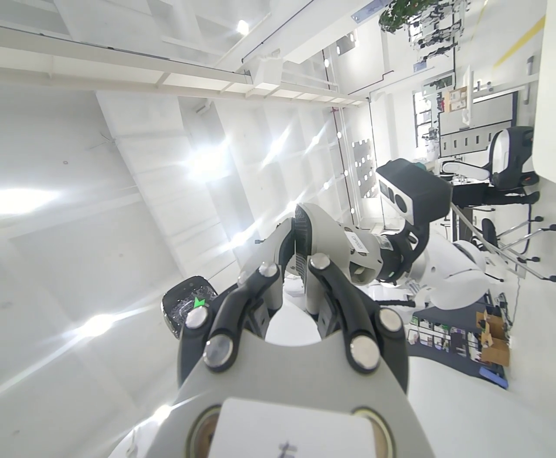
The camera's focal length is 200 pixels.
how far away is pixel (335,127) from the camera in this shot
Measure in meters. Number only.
7.54
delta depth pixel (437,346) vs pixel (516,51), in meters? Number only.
1.62
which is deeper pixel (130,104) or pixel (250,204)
pixel (250,204)
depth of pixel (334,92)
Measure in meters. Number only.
6.31
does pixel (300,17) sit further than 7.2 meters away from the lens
No
